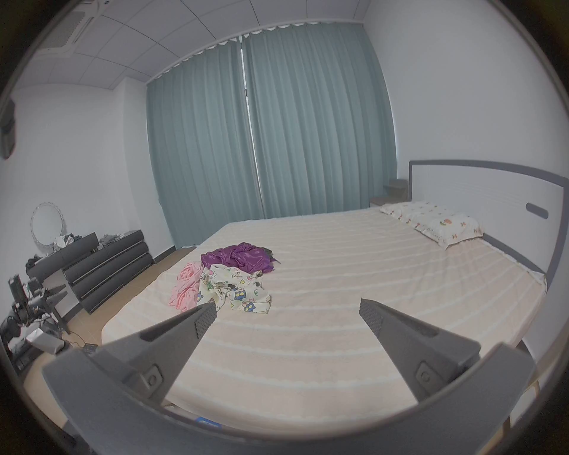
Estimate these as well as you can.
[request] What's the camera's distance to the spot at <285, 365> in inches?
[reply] 11.0
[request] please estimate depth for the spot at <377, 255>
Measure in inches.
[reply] 25.2
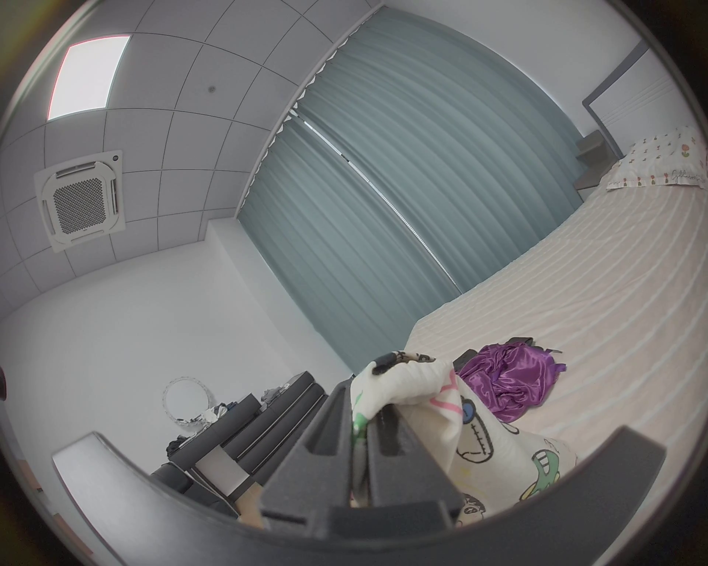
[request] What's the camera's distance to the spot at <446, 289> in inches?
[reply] 59.0
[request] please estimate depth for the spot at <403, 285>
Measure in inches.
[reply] 66.1
